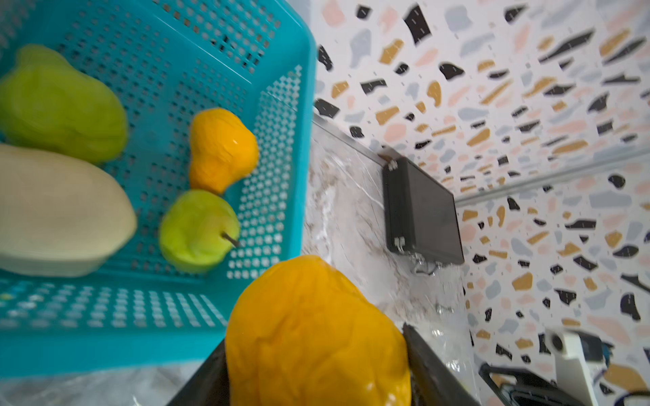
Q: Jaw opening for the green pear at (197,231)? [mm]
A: 66 millimeters
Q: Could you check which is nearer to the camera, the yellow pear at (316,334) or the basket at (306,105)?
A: the yellow pear
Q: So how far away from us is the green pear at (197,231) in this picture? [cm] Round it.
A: 19 centimeters
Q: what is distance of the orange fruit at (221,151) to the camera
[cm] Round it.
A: 23 centimeters
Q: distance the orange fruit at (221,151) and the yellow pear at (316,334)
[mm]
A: 207 millimeters
